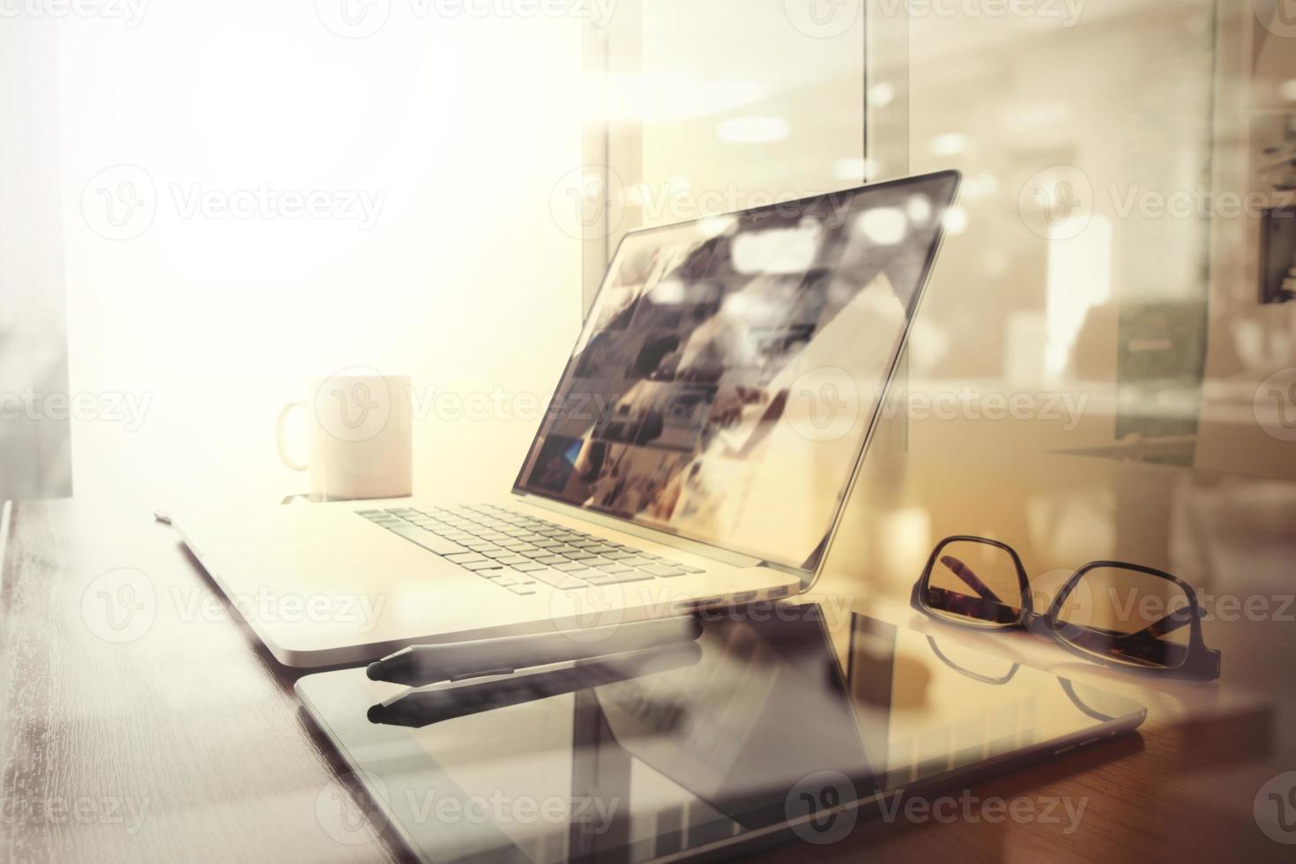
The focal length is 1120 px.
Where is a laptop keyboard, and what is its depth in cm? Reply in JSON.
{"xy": [523, 548], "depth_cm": 54.1}
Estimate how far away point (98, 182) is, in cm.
103.8
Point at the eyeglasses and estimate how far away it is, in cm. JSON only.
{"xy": [1078, 609], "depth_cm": 51.5}
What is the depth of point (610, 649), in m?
0.412
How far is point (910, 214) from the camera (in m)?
0.514
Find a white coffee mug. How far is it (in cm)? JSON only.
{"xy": [356, 436], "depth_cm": 78.1}
